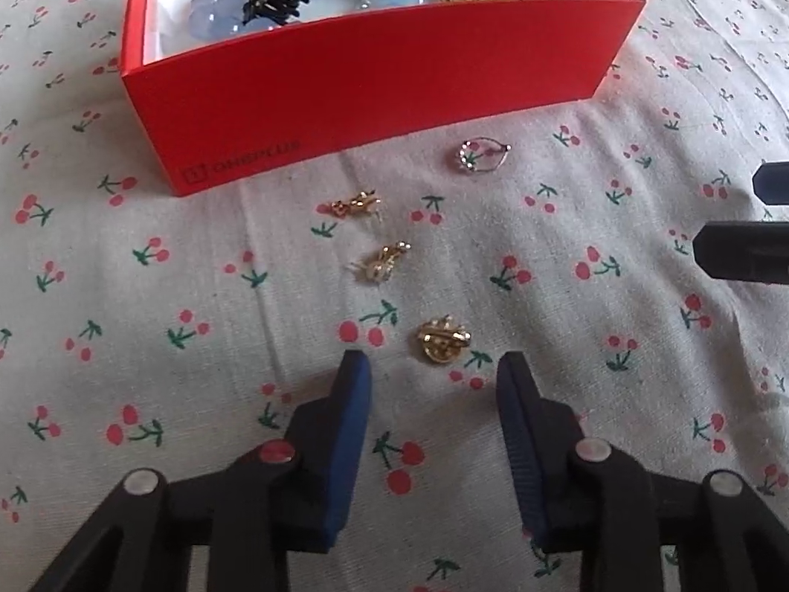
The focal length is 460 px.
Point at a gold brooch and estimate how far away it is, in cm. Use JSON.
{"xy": [444, 338], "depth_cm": 13.1}
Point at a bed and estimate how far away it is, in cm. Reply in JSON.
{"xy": [79, 379], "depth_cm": 10.2}
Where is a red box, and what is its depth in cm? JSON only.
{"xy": [377, 82], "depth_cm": 13.3}
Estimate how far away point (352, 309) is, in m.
0.13
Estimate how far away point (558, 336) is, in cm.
13.5
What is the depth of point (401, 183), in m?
0.15
